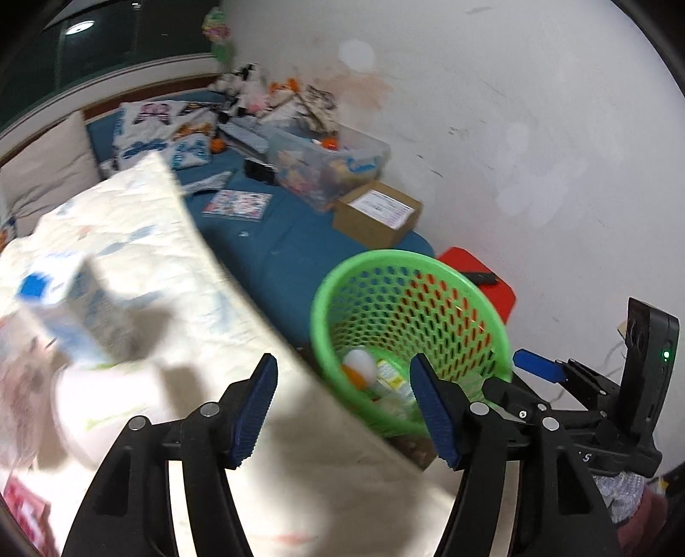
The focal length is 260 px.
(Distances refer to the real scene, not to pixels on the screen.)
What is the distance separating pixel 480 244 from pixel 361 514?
85.8 centimetres

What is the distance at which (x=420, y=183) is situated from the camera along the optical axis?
2.802 feet

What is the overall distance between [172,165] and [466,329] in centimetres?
133.0

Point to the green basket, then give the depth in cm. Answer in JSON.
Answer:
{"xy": [410, 334], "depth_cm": 47.5}

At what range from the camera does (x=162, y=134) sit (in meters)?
0.910

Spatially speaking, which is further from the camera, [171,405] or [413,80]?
[413,80]

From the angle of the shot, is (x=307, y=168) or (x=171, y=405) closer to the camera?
(x=171, y=405)

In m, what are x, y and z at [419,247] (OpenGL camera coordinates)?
(0.270, 0.154, -0.875)

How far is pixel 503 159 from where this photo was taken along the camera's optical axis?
23.96 inches

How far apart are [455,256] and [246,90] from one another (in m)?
1.322

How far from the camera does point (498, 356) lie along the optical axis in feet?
1.005

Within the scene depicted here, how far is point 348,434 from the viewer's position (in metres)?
0.174

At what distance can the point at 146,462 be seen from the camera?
4.3 centimetres

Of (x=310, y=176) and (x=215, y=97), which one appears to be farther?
(x=215, y=97)

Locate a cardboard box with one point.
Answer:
(377, 211)

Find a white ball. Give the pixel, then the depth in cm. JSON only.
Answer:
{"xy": [362, 362], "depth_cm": 45.9}

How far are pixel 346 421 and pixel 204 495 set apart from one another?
0.155 metres

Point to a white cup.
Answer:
(107, 406)

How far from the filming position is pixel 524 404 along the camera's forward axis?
0.128m

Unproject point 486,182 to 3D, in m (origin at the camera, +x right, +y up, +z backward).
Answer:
(0.453, 0.342, -0.684)

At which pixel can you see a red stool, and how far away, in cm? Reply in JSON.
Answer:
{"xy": [504, 297], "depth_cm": 65.9}

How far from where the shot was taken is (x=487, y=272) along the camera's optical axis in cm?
68.4

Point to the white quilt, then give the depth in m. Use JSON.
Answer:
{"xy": [141, 266], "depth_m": 0.229}
